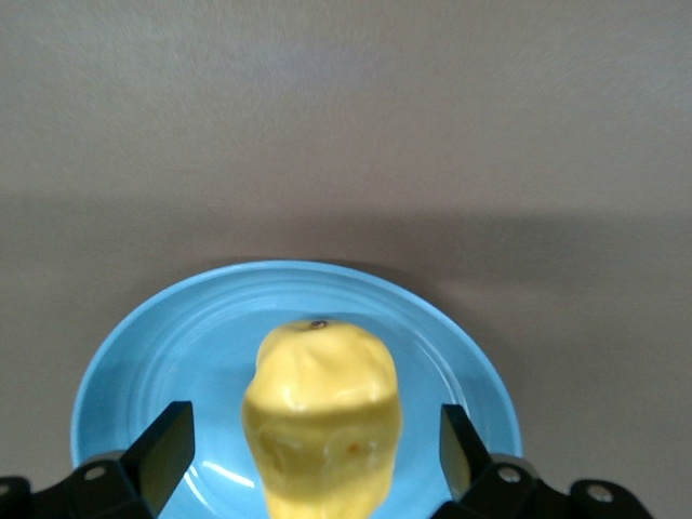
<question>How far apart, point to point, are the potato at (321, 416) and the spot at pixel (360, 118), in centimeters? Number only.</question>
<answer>11.5</answer>
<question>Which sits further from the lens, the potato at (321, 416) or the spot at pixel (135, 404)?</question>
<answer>spot at pixel (135, 404)</answer>
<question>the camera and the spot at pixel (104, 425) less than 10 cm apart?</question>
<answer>Nope</answer>
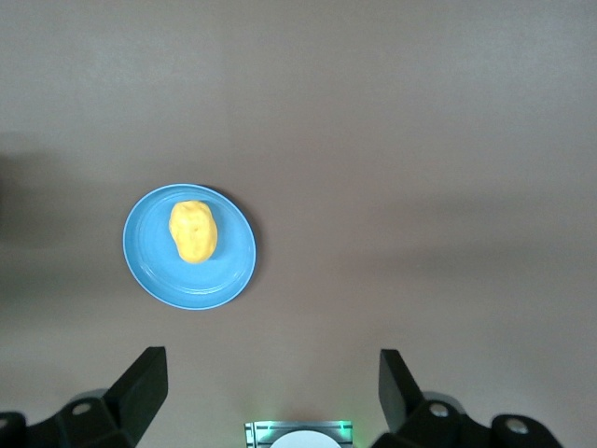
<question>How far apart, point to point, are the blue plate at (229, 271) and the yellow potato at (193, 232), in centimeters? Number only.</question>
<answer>9.6</answer>
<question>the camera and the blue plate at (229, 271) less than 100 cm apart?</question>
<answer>Yep</answer>
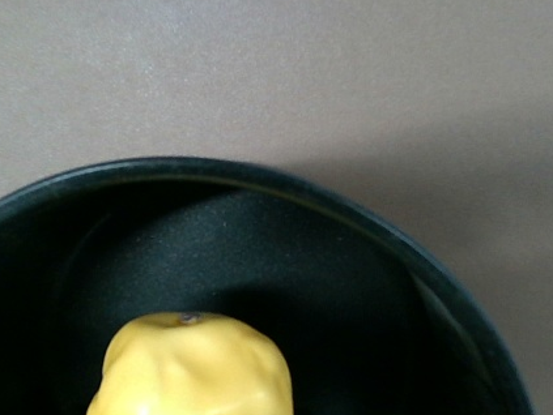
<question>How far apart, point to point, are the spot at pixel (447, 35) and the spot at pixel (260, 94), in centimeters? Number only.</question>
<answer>6.6</answer>
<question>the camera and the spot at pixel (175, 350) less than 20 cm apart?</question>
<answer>Yep</answer>
